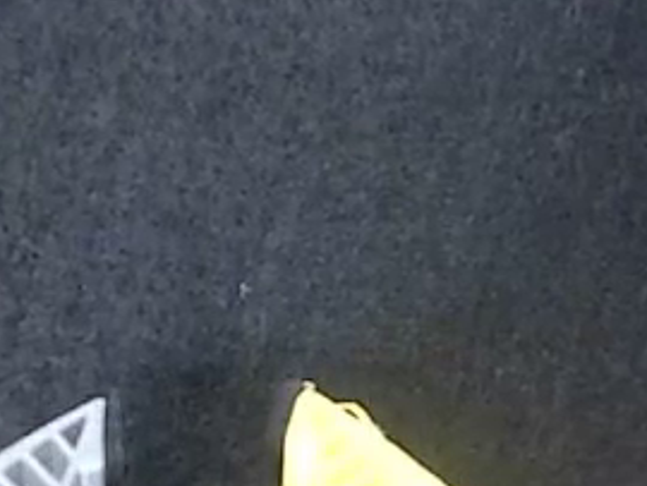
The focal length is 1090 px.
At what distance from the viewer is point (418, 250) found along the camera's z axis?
151mm

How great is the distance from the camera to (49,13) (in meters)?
0.14

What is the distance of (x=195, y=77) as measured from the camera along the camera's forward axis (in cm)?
14.4

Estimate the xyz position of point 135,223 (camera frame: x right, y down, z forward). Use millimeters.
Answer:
(-25, -3, 141)

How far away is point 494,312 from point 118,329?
5.1 cm

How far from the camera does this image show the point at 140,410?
140mm

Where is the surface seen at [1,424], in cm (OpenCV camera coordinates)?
(-4.1, 2.3, 13.6)

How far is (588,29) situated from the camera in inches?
6.23

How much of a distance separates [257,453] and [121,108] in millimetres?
49

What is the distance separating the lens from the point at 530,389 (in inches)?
6.06

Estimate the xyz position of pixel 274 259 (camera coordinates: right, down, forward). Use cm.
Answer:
(-0.7, 0.2, 14.6)

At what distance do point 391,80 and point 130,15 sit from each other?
0.04m

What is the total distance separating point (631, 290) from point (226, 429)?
2.35 inches

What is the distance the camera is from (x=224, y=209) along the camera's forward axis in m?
0.14

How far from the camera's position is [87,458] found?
114mm

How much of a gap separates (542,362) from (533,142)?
1.19 inches

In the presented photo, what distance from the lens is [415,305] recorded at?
150 millimetres

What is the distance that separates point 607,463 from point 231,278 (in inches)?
2.29
